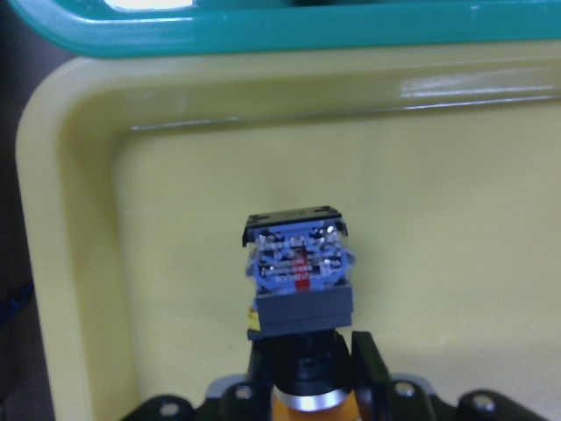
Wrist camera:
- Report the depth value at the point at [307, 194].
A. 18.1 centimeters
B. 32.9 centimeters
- A.
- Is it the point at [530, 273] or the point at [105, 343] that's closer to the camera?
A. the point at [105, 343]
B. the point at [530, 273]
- A.
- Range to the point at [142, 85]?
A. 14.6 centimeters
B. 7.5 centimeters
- A.
